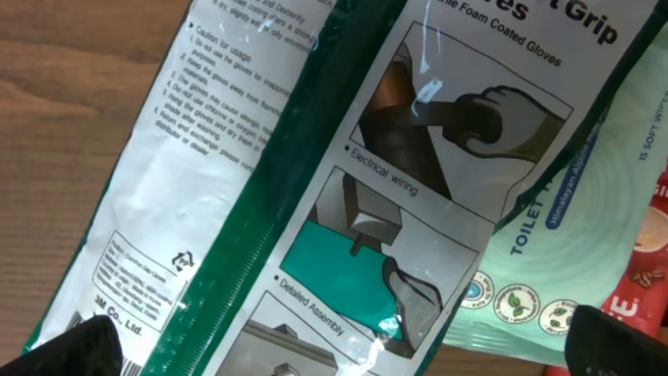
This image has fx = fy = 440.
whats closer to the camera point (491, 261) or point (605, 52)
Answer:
Between point (491, 261) and point (605, 52), the one more in the foreground is point (605, 52).
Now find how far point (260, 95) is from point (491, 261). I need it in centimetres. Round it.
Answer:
Straight-line distance, point (491, 261) to point (260, 95): 9 centimetres.
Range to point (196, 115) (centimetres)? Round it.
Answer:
Measured from the camera, point (196, 115) is 15 centimetres away.
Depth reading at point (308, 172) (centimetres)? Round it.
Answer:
Along the camera's viewing axis, point (308, 172) is 14 centimetres out.
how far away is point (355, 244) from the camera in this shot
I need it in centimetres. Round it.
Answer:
Relative to the camera, point (355, 244) sits at a depth of 14 centimetres.
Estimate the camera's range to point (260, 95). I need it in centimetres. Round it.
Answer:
Point (260, 95) lies at roughly 15 centimetres from the camera.
